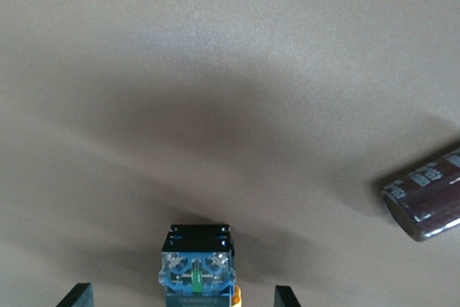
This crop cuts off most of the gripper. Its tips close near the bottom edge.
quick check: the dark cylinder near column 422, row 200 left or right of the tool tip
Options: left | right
right
